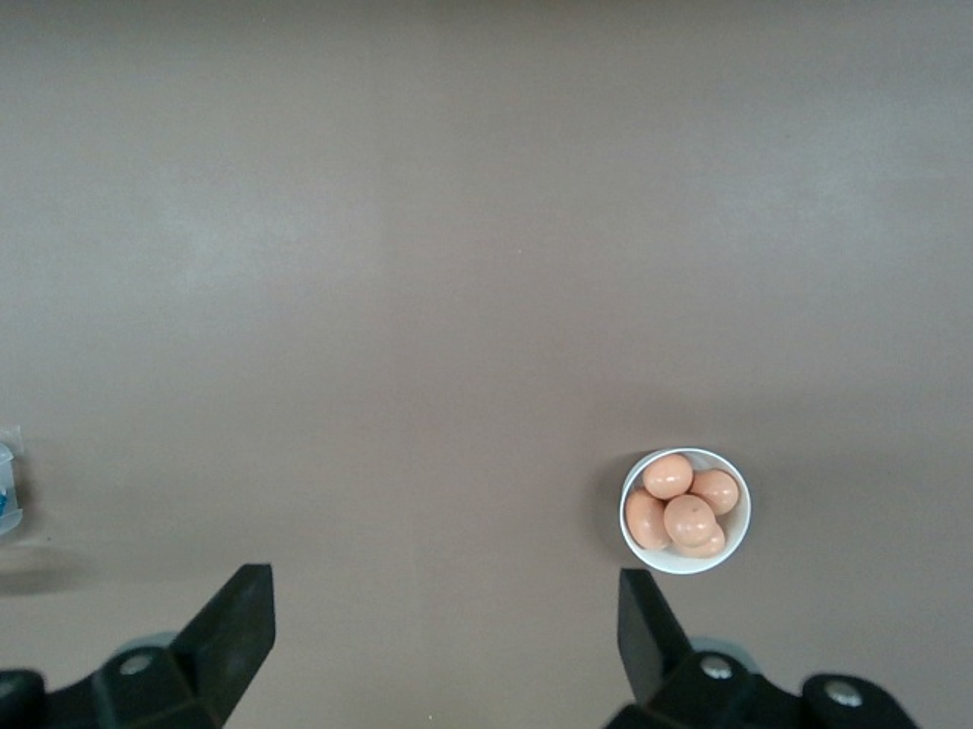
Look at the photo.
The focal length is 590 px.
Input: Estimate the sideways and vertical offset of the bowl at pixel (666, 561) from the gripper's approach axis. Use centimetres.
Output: 17.5cm to the right / 16.0cm down
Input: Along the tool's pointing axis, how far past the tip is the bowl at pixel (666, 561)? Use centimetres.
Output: approximately 35.3cm
